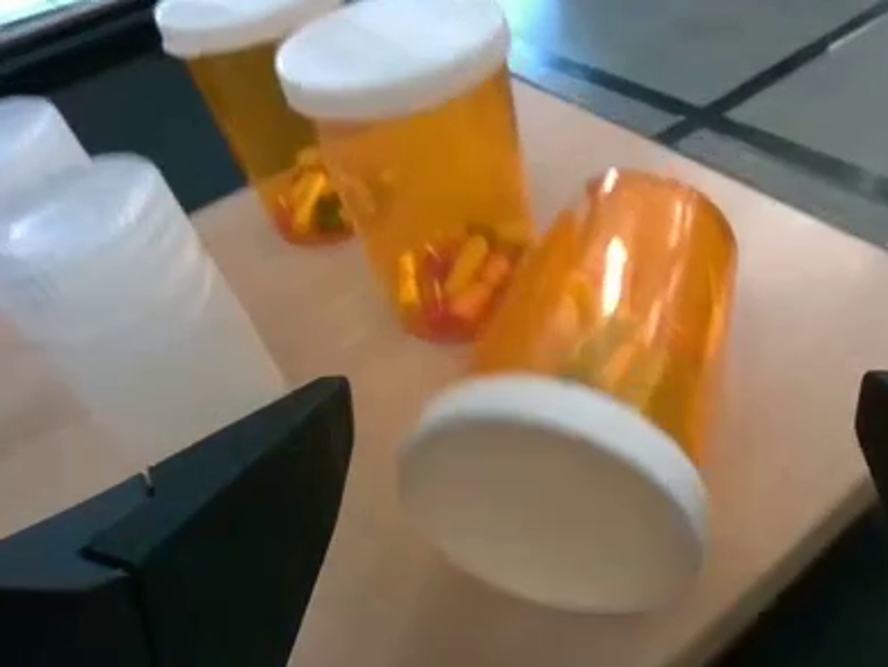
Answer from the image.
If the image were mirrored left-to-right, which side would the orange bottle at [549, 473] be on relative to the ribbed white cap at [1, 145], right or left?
left
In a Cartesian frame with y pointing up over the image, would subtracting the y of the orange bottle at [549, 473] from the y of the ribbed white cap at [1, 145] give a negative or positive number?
positive
